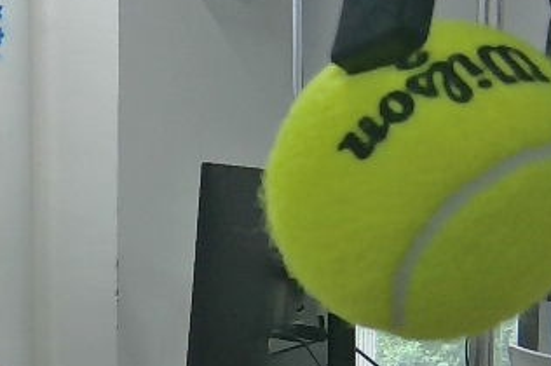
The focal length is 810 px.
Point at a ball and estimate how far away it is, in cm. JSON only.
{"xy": [431, 180], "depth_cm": 14.5}
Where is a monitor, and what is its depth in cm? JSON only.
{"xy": [260, 335], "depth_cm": 114.1}
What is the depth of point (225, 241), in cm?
103.7
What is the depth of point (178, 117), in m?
2.55
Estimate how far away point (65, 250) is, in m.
2.53
